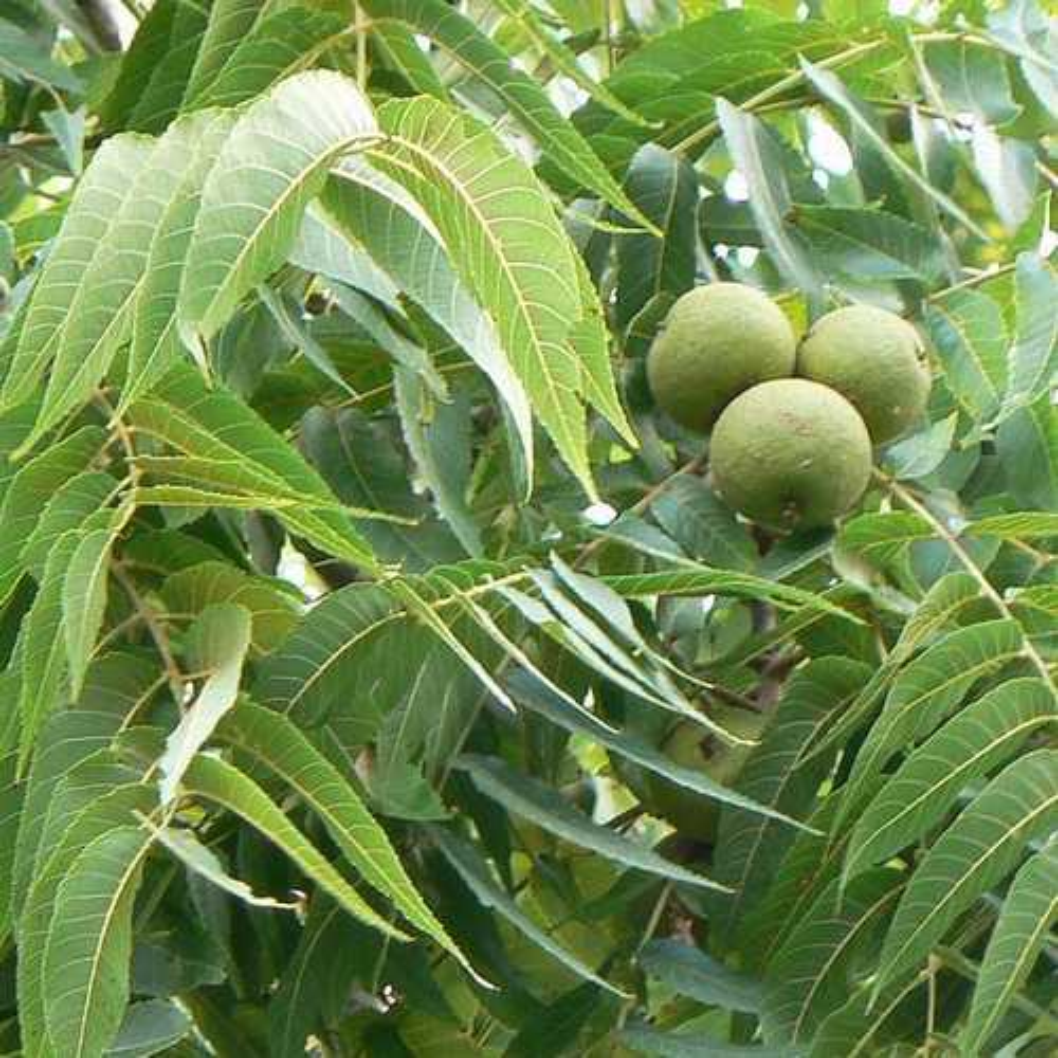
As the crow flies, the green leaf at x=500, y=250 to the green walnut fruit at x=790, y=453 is 24 centimetres.
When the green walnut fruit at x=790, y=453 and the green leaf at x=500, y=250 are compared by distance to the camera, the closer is the green leaf.
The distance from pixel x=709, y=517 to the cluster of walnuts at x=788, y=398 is 5 centimetres.
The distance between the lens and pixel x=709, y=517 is 121 centimetres.
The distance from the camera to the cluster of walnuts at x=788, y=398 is 120 centimetres.
